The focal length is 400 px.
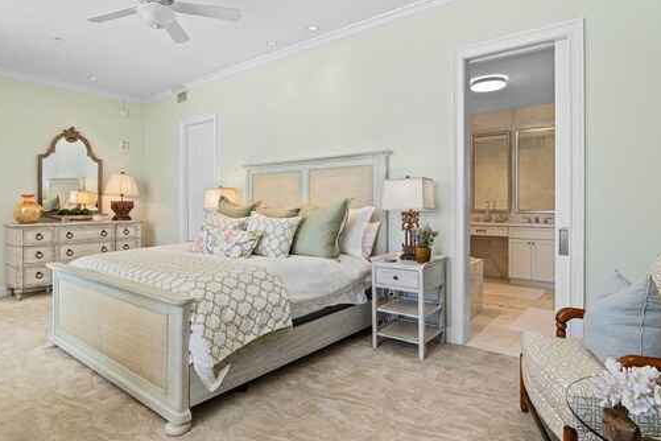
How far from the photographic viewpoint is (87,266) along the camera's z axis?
289 centimetres

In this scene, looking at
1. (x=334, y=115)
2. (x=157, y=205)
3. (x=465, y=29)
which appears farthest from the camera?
(x=157, y=205)

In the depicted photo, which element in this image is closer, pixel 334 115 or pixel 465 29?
pixel 465 29

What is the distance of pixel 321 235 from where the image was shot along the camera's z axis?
130 inches

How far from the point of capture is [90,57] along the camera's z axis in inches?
176

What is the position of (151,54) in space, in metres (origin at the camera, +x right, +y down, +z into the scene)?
(-2.04, -1.88, 4.44)

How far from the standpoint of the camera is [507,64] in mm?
4409

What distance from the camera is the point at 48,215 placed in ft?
17.3

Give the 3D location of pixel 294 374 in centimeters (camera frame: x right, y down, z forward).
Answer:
(-25, 104, 273)

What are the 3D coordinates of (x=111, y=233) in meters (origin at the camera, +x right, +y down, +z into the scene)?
(-3.07, 0.17, 5.47)

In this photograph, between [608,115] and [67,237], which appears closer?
[608,115]

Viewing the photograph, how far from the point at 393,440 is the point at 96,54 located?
15.8ft

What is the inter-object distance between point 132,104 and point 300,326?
5.17 m

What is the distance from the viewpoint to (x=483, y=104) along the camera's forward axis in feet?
20.1

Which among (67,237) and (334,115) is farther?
(67,237)

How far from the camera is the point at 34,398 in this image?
7.58ft

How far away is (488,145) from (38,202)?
6630mm

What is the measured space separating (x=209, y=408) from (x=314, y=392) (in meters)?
0.62

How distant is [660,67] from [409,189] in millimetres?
1725

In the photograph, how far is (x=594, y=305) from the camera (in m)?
1.94

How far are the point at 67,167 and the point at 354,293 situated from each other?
4.70 m

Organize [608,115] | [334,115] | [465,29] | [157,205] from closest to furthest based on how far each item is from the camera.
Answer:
1. [608,115]
2. [465,29]
3. [334,115]
4. [157,205]

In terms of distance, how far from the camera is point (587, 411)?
54.1 inches
